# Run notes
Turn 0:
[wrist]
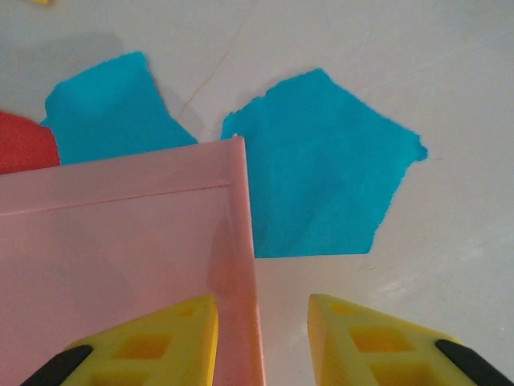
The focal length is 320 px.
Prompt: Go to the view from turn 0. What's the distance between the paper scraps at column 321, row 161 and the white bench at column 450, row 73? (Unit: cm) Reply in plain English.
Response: Going straight from the paper scraps at column 321, row 161 to the white bench at column 450, row 73 covers 5.0 cm.

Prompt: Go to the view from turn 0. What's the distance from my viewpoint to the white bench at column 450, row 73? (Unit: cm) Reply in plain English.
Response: The white bench at column 450, row 73 has a depth from the camera of 10.2 cm.

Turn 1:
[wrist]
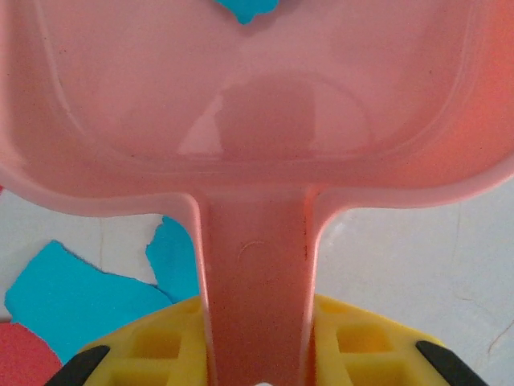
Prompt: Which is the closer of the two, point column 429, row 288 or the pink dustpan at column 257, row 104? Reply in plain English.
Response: From the camera's viewpoint, the closer of point column 429, row 288 and the pink dustpan at column 257, row 104 is the pink dustpan at column 257, row 104.

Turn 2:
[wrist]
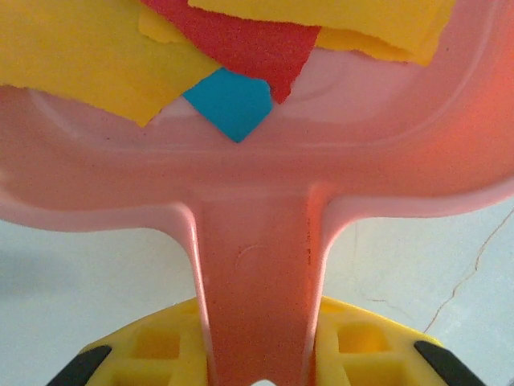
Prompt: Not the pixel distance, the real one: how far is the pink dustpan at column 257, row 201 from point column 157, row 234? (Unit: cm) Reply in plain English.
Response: Taking depth into account, the pink dustpan at column 257, row 201 and point column 157, row 234 are 4.7 cm apart.

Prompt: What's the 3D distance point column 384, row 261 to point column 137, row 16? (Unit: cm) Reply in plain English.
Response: From point column 384, row 261 to point column 137, row 16 it is 10.6 cm.

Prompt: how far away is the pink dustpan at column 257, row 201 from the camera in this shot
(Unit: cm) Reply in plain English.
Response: The distance between the lens and the pink dustpan at column 257, row 201 is 6.5 cm.

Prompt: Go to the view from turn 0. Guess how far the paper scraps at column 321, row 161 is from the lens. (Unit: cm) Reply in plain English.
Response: The depth at the paper scraps at column 321, row 161 is 11.0 cm.

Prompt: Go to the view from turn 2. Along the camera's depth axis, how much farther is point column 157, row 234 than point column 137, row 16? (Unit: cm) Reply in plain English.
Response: From the viewpoint, point column 157, row 234 is farther than point column 137, row 16 by approximately 2.6 cm.

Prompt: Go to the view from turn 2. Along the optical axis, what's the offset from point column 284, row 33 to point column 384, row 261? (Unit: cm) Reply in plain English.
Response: Along the optical axis, point column 384, row 261 is offset behind point column 284, row 33 by 4.0 cm.

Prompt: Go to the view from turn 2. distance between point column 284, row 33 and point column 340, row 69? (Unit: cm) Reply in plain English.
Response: Measured point to point, point column 284, row 33 and point column 340, row 69 are 2.1 cm apart.

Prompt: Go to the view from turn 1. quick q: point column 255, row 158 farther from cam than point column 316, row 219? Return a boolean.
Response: True

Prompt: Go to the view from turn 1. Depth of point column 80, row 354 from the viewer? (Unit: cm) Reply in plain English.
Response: Looking through the camera, point column 80, row 354 is about 6.4 cm away.

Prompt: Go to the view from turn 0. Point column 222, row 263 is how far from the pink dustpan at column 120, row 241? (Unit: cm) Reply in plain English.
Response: Straight-line distance, the pink dustpan at column 120, row 241 to point column 222, row 263: 4.0 cm.

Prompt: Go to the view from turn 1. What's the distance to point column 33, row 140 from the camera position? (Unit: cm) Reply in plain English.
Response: Relative to the camera, point column 33, row 140 sits at a depth of 7.6 cm.

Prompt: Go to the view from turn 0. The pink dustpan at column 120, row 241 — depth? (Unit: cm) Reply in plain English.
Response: The depth at the pink dustpan at column 120, row 241 is 12.0 cm.

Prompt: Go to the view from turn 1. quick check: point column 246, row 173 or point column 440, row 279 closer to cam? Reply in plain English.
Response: Comparing how far point column 246, row 173 and point column 440, row 279 are from the camera, the nearer is point column 246, row 173.

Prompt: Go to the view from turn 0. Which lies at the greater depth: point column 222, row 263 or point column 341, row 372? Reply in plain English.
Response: Of point column 222, row 263 and point column 341, row 372, the more remote from the camera is point column 222, row 263.

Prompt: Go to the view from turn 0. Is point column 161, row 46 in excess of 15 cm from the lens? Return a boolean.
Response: False

